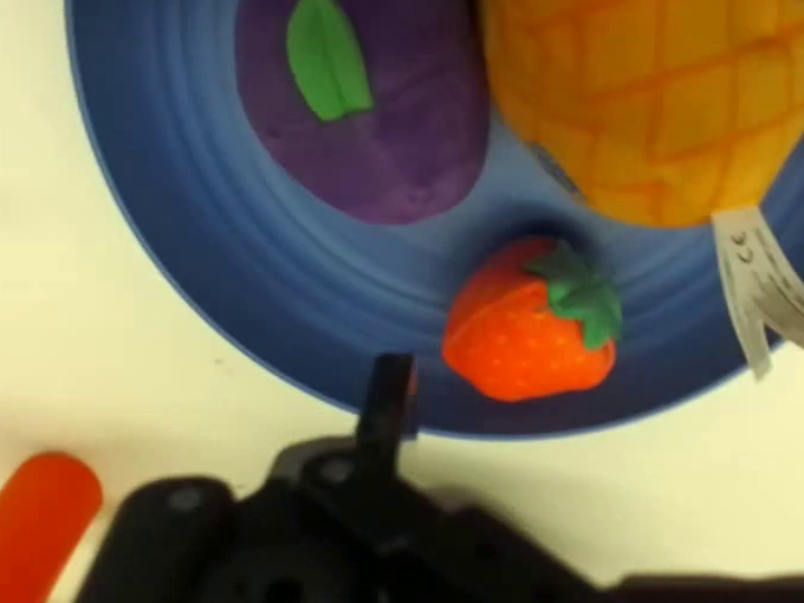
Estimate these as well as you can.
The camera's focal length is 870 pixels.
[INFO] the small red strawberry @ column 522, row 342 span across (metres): 0.052
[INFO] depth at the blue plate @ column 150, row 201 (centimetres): 27.2
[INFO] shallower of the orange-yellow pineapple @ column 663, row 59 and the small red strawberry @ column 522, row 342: orange-yellow pineapple
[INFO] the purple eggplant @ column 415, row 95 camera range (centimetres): 21.8
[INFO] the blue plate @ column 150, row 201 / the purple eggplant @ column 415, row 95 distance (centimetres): 10.5
